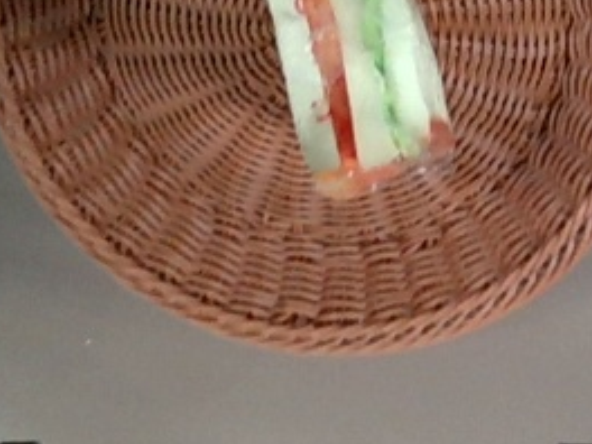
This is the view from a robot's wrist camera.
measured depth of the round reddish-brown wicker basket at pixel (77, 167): 41.5 centimetres
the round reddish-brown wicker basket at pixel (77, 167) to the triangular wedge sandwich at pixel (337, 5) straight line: 17.0 centimetres
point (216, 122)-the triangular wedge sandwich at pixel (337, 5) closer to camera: the triangular wedge sandwich at pixel (337, 5)
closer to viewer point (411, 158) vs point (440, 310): point (411, 158)
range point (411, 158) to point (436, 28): 10.8 centimetres
